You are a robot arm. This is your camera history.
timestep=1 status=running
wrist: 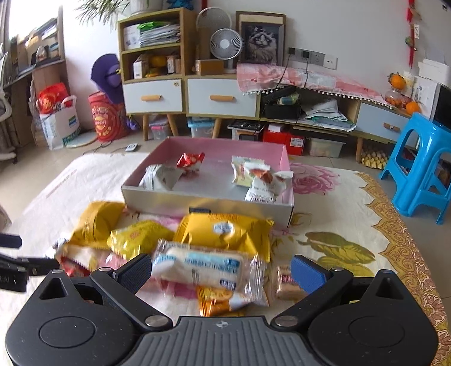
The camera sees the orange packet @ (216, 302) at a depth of 8 inches.
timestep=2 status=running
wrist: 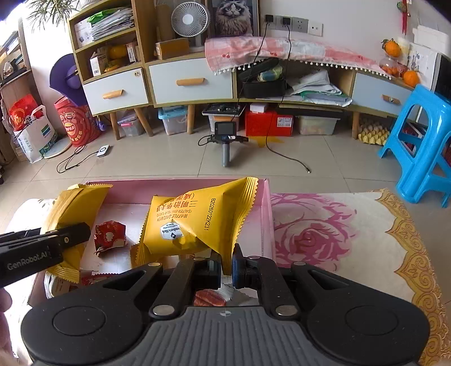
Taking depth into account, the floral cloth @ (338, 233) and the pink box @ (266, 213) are 4 inches apart.
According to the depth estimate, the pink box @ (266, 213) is 8 inches from the camera.
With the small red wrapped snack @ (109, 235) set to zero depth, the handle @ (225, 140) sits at 23 inches.
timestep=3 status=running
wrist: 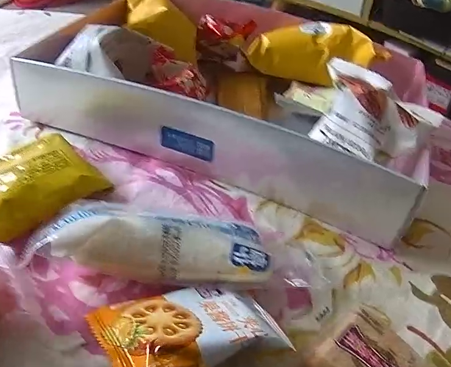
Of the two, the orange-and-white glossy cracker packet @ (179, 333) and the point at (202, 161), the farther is the point at (202, 161).
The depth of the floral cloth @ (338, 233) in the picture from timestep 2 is 9 inches.
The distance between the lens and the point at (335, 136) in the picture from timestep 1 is 44 inches.
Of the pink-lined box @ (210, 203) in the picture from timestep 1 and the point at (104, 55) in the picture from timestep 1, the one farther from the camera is the point at (104, 55) in the picture from timestep 1.
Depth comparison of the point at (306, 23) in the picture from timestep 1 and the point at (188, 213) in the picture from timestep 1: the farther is the point at (306, 23) in the picture from timestep 1.
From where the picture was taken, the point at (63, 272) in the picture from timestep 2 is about 5 inches away.
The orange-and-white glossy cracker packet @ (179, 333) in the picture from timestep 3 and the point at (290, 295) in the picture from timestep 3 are 3 inches apart.
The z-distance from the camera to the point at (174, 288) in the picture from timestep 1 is 9 inches.
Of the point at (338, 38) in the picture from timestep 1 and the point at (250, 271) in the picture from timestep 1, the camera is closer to the point at (250, 271) in the picture from timestep 1.
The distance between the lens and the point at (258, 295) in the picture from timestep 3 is 8 inches.
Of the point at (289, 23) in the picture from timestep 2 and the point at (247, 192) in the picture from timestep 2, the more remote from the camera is the point at (289, 23) in the picture from timestep 2.
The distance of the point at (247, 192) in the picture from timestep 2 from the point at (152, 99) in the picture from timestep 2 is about 36 inches.
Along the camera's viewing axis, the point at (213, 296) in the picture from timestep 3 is 7 inches out.
